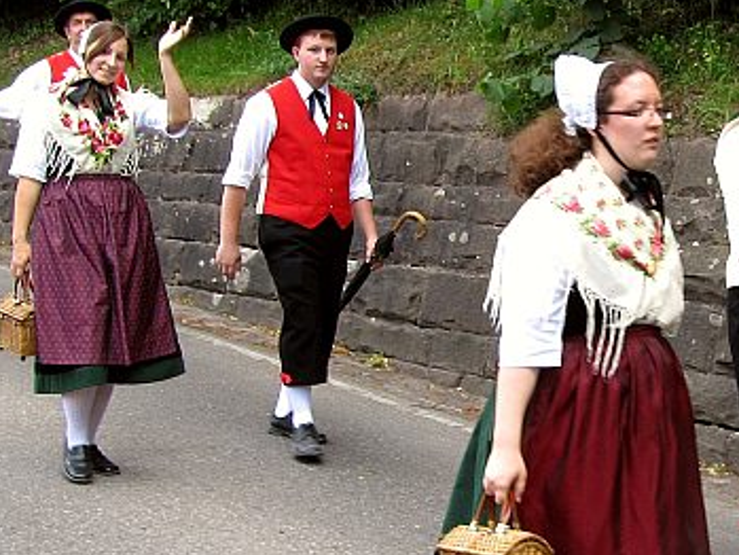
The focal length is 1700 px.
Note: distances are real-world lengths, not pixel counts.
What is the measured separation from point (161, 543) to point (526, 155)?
241 cm

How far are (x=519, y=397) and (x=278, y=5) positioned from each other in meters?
10.7

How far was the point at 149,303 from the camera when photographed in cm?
723

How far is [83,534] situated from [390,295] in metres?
4.16

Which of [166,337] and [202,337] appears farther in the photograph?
[202,337]

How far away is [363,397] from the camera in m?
9.18

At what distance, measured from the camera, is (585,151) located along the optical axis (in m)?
4.37

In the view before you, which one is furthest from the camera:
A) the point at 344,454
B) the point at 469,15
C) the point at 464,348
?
the point at 469,15

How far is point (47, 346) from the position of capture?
7022 mm

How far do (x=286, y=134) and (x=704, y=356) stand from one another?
2173mm

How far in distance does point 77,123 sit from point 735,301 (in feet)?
9.38

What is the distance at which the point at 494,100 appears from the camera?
9595mm

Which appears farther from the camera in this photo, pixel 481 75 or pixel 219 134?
pixel 219 134

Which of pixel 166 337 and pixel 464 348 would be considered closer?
pixel 166 337

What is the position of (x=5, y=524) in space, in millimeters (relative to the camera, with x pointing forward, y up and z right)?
(6209, -910, -1344)

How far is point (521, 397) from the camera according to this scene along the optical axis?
412cm

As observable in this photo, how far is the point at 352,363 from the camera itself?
10.1 m

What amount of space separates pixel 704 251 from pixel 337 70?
4053 millimetres

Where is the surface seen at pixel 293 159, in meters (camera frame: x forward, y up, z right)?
(7.75, 0.54, -0.35)

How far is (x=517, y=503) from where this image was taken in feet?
13.5

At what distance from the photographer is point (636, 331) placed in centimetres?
429

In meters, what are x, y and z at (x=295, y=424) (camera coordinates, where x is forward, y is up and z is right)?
(7.73, -0.67, -0.34)

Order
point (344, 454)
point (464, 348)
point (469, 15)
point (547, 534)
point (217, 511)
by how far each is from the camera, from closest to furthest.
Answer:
point (547, 534)
point (217, 511)
point (344, 454)
point (464, 348)
point (469, 15)
